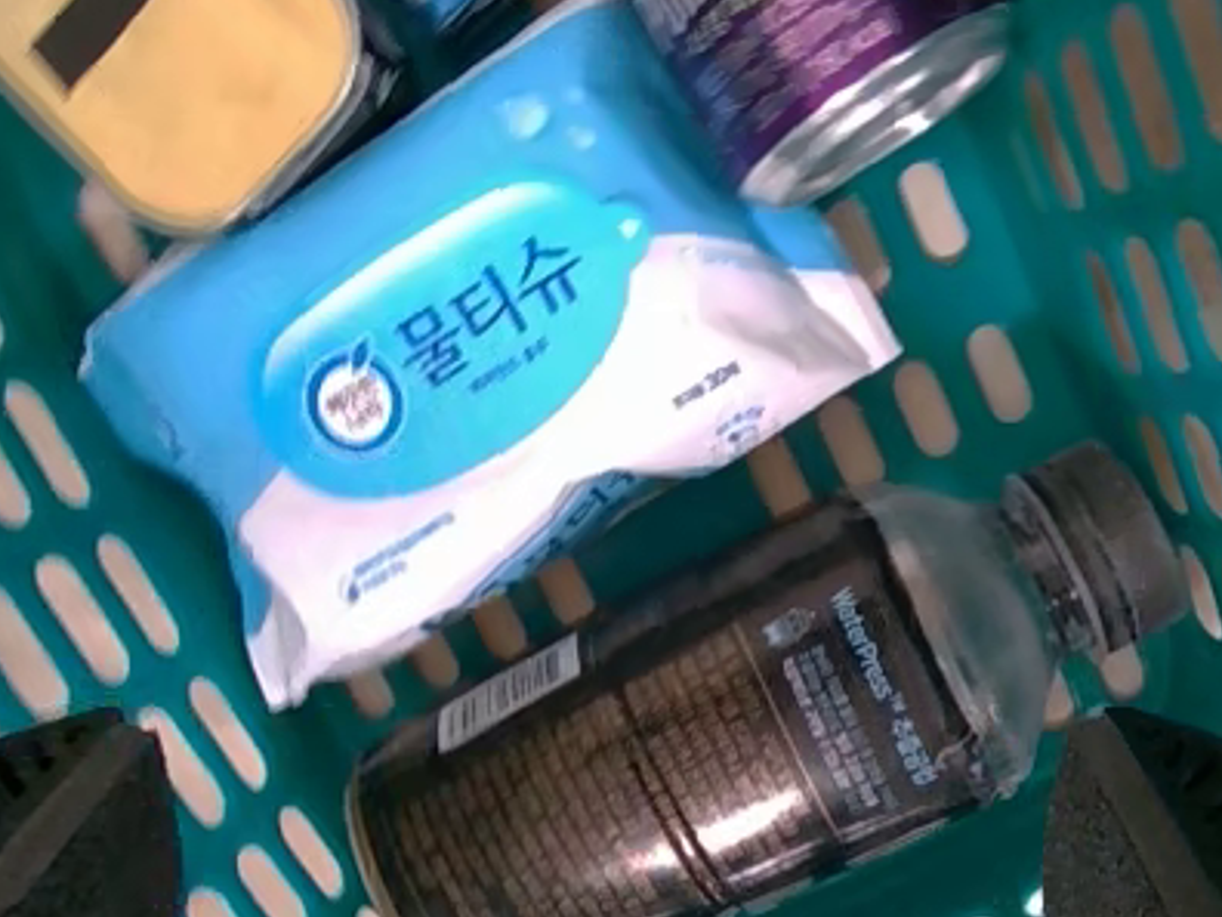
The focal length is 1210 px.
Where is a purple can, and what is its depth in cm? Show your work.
Pixel: (825, 38)
Opposite edges: (671, 60), (1001, 60)
Size in the image = 1001 - 671 = 330 px
Real size ≈ 5.7 cm
Distance = focal length · real size / size in the image = 1210 · 5.7 / 330 = 20.9 cm
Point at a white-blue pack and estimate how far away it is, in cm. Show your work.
Pixel: (523, 316)
Opposite edges: (356, 158), (588, 526)
Size in the image = √((588 - 356)² + (526 - 158)²) = 435 px
Real size ≈ 8.1 cm
Distance = focal length · real size / size in the image = 1210 · 8.1 / 435 = 22.5 cm
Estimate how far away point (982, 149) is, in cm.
25.0
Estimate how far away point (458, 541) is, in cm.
22.9
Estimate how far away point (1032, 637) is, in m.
0.221
